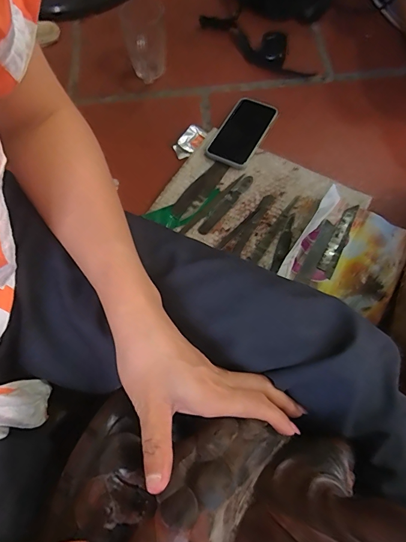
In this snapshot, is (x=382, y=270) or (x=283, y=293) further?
(x=382, y=270)

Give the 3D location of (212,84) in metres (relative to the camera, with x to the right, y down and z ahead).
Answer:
(0.020, -0.372, 0.731)

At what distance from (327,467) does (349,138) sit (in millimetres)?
593

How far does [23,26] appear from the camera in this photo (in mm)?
237

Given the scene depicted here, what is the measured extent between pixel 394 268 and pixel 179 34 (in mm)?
636

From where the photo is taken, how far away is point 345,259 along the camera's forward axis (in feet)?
1.82

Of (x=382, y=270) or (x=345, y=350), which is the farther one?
(x=382, y=270)

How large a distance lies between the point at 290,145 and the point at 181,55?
0.974ft

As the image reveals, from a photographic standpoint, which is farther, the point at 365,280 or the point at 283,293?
the point at 365,280

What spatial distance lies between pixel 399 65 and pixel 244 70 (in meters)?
0.30

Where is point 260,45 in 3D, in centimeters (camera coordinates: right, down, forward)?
(11.6, -45.2, 73.5)

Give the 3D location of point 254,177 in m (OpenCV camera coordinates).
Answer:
(0.088, -0.160, 0.629)

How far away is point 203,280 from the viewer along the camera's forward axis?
11.88 inches

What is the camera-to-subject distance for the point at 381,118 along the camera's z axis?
66.4 cm

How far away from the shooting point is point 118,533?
267 mm

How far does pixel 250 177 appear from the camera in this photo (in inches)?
24.68

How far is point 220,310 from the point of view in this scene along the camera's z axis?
291 millimetres

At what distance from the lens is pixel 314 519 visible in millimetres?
227

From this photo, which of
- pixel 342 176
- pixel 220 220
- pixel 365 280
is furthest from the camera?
pixel 342 176

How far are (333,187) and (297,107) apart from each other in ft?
0.75

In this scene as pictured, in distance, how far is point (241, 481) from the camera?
0.25m

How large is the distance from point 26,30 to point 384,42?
29.18 inches

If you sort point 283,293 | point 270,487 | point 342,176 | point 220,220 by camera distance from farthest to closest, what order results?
point 342,176
point 220,220
point 283,293
point 270,487
